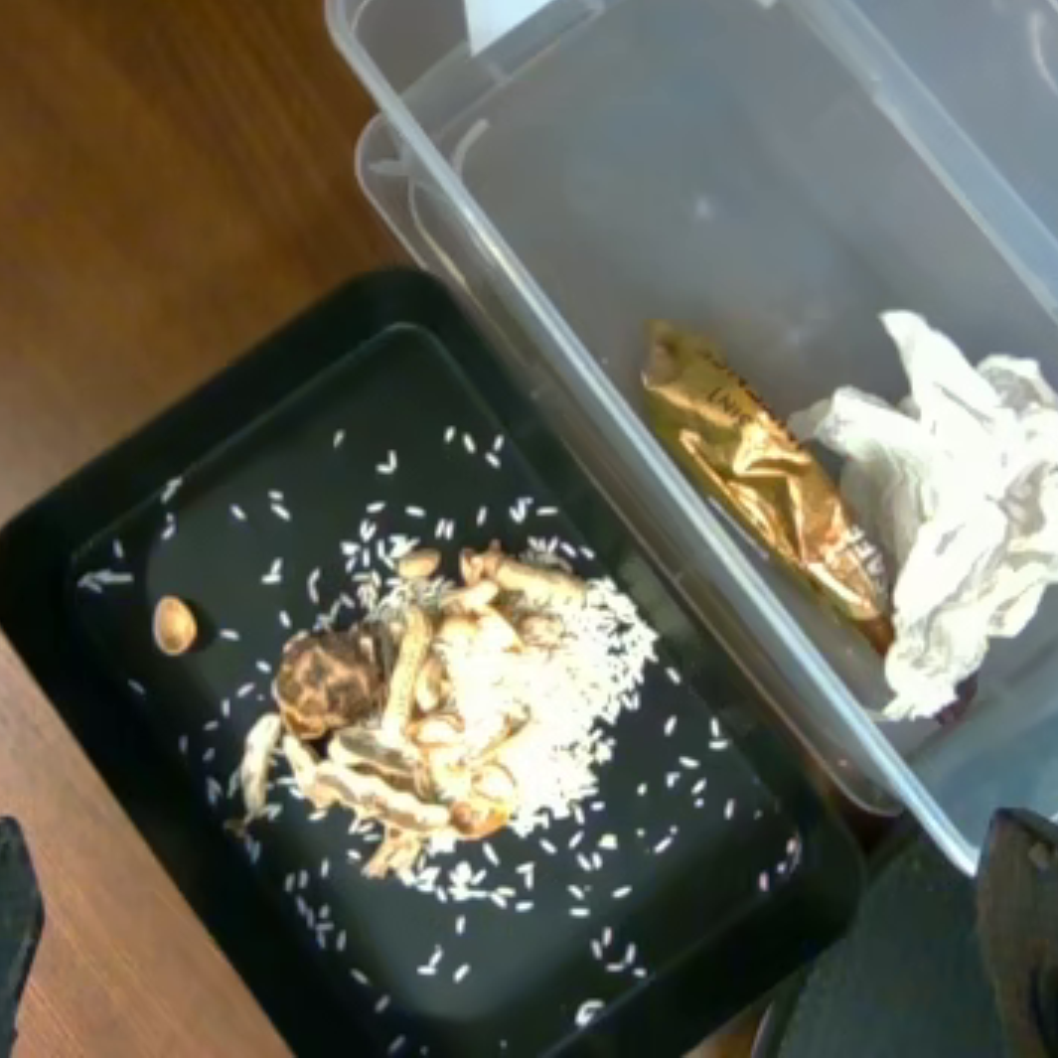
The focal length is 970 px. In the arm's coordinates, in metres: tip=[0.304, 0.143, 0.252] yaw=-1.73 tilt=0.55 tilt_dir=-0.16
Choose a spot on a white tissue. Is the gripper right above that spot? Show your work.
White tissue: at (973, 481)
Where the gripper would land: (511, 685)
Gap right in the picture ≈ 0.149 m
Gap up in the picture ≈ 0.069 m
Picture right, in the arm's axes = (cos(yaw), sin(yaw)) = (cos(-1.73), sin(-1.73)) = (-0.159, -0.987)
Picture up, in the arm's axes = (-sin(yaw), cos(yaw)) = (0.987, -0.159)
Move = gap right × picture right + gap up × picture up = 0.149 × (-0.159, -0.987) + 0.069 × (0.987, -0.159) = (0.044, -0.158) m
Goal = tip + move = (0.304, 0.143) + (0.044, -0.158) = (0.348, -0.015) m
Length of the move = √(0.044² + (-0.158)²) = 0.164 m
Lined up (within 0.02 m)? 0.164 ≥ 0.02, so no
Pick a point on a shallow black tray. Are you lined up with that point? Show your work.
Shallow black tray: at (377, 374)
Where the gripper would land: (511, 685)
Gap right in the picture ≈ -0.052 m
Gap up in the picture ≈ 0.114 m
Picture right, in the arm's axes = (cos(yaw), sin(yaw)) = (cos(-1.73), sin(-1.73)) = (-0.159, -0.987)
Picture up, in the arm's axes = (-sin(yaw), cos(yaw)) = (0.987, -0.159)
Move = gap right × picture right + gap up × picture up = -0.052 × (-0.159, -0.987) + 0.114 × (0.987, -0.159) = (0.121, 0.033) m
Goal = tip + move = (0.304, 0.143) + (0.121, 0.033) = (0.425, 0.176) m
Length of the move = √(0.121² + 0.033²) = 0.125 m
Lined up (within 0.02 m)? 0.125 ≥ 0.02, so no
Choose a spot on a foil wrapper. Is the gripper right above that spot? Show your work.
Foil wrapper: at (722, 433)
Where the gripper would land: (511, 685)
Gap right in the picture ≈ 0.072 m
Gap up in the picture ≈ 0.089 m
Picture right, in the arm's axes = (cos(yaw), sin(yaw)) = (cos(-1.73), sin(-1.73)) = (-0.159, -0.987)
Picture up, in the arm's axes = (-sin(yaw), cos(yaw)) = (0.987, -0.159)
Move = gap right × picture right + gap up × picture up = 0.072 × (-0.159, -0.987) + 0.089 × (0.987, -0.159) = (0.076, -0.085) m
Goal = tip + move = (0.304, 0.143) + (0.076, -0.085) = (0.380, 0.058) m
Length of the move = √(0.076² + (-0.085)²) = 0.114 m
Lined up (within 0.02 m)? 0.114 ≥ 0.02, so no
